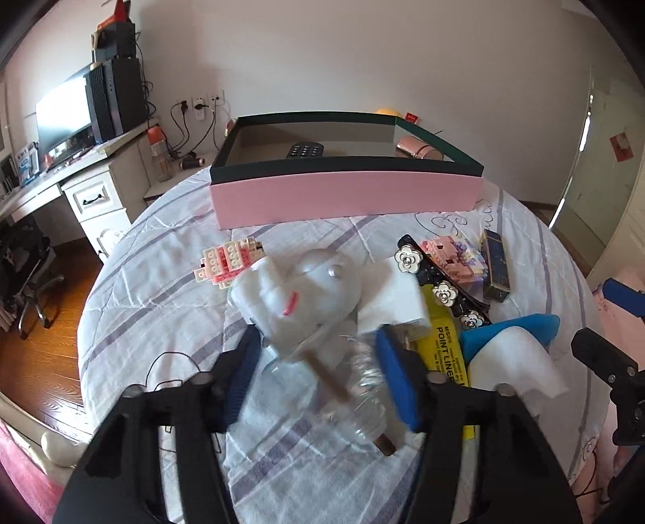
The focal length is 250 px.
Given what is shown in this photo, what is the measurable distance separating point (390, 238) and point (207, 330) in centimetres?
15.8

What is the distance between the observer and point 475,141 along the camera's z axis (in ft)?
4.327

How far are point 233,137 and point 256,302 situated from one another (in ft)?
0.883

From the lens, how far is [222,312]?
0.147 meters

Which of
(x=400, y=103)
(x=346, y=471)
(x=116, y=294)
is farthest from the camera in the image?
(x=400, y=103)

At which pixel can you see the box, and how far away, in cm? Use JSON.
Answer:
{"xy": [346, 193], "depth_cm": 21.1}

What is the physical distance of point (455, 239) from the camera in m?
0.175

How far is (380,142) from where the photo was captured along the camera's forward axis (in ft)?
1.313

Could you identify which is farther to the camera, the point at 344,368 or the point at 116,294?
the point at 116,294

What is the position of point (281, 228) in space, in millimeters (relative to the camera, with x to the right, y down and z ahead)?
(-31, -32, 212)

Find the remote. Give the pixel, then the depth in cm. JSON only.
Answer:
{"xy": [304, 151], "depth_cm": 29.5}

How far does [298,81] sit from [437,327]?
50.42 inches

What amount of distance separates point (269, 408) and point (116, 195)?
97.7 cm

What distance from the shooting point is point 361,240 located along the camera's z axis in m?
0.201

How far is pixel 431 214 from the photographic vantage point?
0.781 feet

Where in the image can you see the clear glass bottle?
(363, 386)

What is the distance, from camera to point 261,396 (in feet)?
0.362

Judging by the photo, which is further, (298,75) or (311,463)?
(298,75)

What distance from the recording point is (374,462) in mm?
85

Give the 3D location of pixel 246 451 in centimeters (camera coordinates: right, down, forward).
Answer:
(-3.3, 8.7, 8.8)
